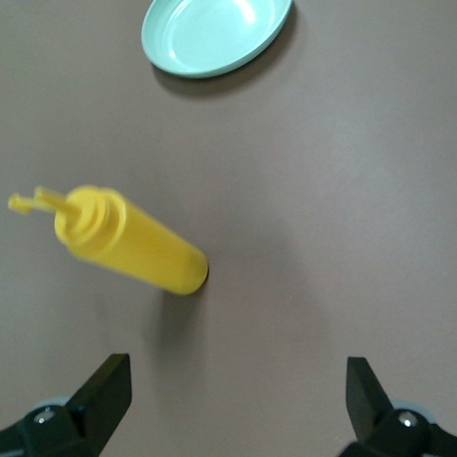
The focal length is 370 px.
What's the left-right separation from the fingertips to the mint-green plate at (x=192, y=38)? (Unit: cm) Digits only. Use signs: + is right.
-8
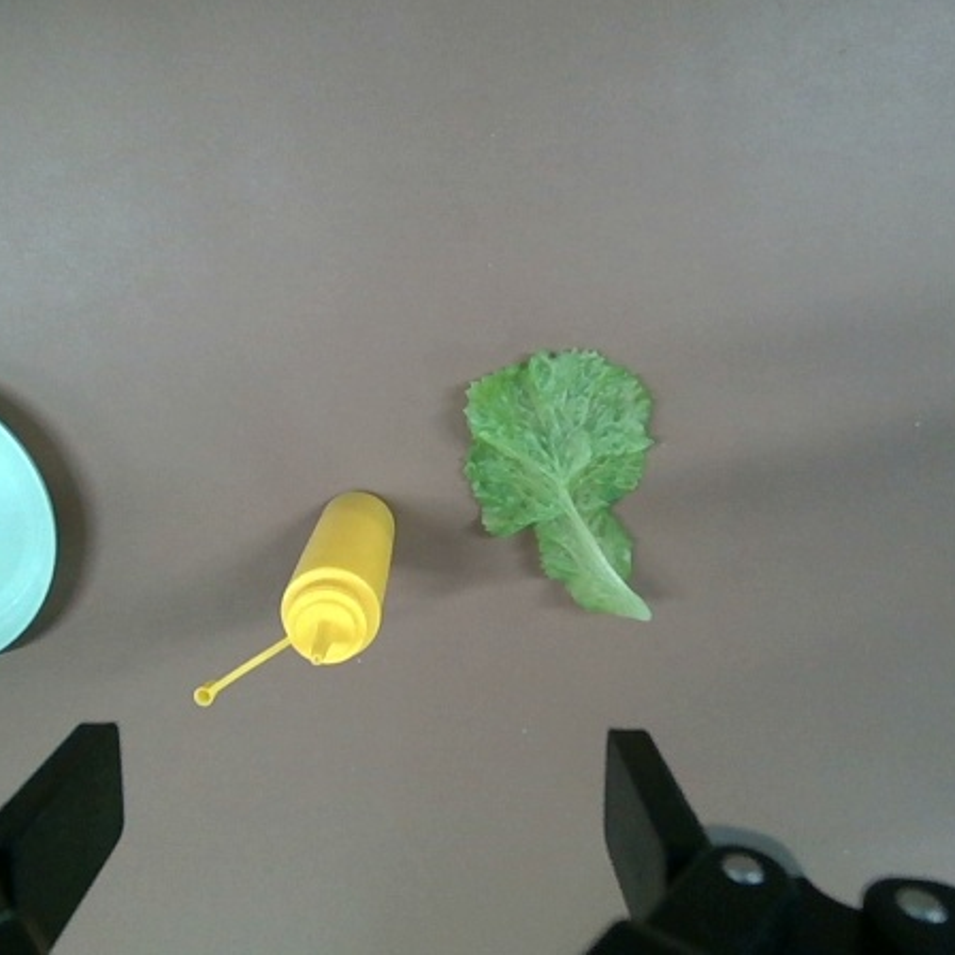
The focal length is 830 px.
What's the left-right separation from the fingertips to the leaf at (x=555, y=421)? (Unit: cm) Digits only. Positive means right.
9
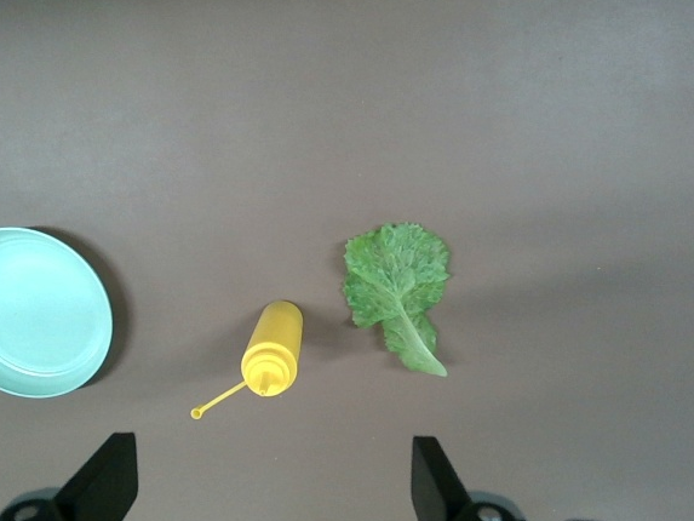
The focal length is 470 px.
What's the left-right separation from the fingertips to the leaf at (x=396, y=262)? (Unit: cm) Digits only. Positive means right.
11
